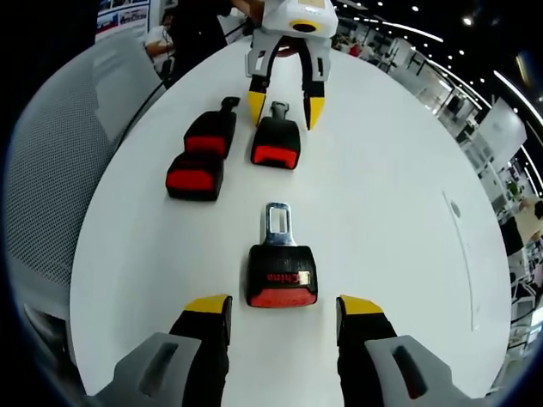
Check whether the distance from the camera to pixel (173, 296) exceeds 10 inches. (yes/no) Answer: no
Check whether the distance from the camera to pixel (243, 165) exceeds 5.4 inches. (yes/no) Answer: yes
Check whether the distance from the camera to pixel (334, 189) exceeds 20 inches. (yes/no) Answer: no
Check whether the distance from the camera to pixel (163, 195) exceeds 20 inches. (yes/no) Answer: no
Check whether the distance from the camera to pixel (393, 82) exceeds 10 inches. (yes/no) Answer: yes
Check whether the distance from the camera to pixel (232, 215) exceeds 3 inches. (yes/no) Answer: yes
